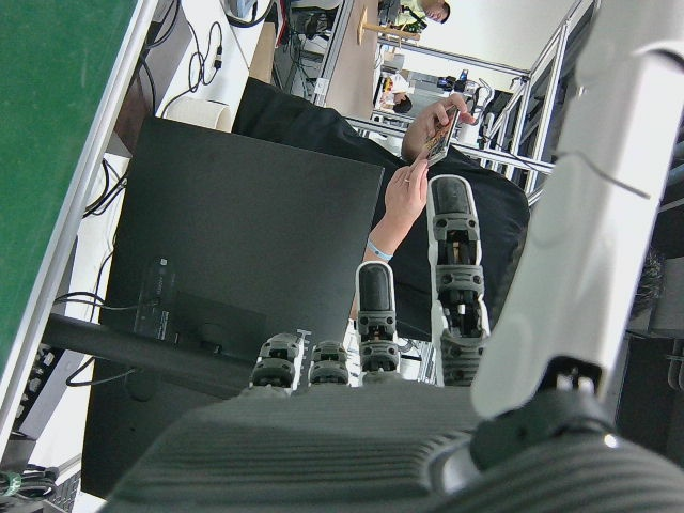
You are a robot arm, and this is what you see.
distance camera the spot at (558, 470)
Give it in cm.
5.7 cm

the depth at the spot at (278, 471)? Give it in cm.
7.2 cm

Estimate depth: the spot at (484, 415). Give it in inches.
3.0 in

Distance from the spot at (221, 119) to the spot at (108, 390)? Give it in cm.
52.1 cm

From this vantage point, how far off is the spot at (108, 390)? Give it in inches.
26.1 in

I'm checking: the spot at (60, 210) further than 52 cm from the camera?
No

